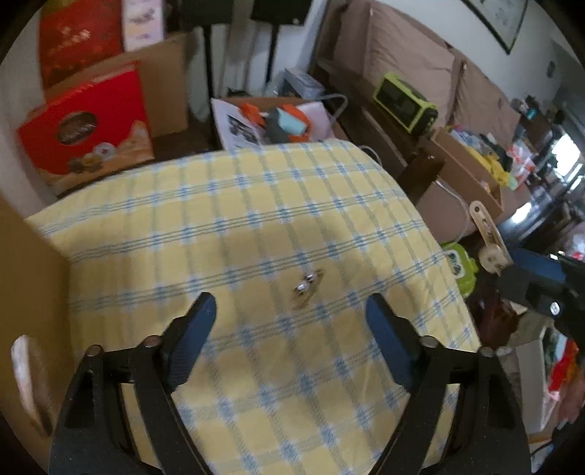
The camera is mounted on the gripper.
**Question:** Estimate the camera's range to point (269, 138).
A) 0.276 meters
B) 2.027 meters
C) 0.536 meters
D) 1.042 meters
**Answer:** C

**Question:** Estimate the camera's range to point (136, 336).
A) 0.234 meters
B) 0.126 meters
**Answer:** B

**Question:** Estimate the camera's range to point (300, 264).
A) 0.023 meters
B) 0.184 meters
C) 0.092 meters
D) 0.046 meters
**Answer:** B

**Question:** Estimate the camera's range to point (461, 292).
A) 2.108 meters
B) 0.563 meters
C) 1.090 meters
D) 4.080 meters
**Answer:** B

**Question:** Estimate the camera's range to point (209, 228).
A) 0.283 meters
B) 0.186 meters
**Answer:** B

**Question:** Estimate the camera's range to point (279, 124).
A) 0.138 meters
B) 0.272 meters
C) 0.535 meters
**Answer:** C

